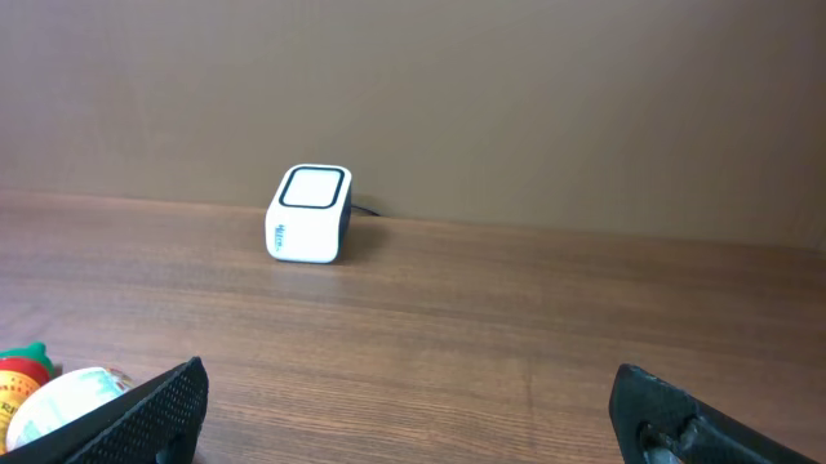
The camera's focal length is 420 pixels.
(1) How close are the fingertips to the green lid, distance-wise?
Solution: Roughly 35.4cm
